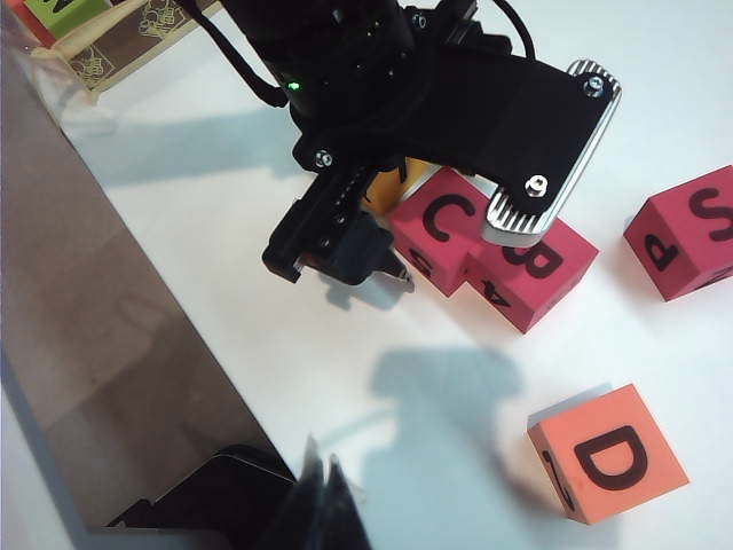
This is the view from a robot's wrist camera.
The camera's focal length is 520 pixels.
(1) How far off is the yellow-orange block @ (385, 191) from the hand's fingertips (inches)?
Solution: 10.7 in
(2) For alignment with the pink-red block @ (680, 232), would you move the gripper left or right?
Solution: right
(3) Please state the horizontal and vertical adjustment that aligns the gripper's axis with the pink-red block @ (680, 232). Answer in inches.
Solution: right: 6.8 in, down: 1.9 in
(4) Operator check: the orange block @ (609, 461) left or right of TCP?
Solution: right
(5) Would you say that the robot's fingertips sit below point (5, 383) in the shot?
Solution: yes
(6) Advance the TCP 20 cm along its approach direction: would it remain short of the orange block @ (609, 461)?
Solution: no
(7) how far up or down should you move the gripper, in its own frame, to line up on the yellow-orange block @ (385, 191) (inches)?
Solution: down: 2.2 in
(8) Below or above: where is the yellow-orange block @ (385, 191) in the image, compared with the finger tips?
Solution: above
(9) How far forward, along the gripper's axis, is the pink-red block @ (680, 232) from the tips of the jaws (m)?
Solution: 0.196 m
